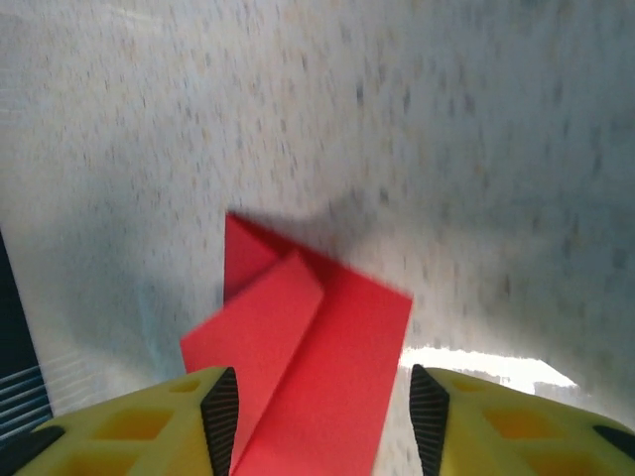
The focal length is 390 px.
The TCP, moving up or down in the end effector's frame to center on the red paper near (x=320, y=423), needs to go 2.7 inches down.
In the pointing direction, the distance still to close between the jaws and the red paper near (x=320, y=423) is 1.7 inches.
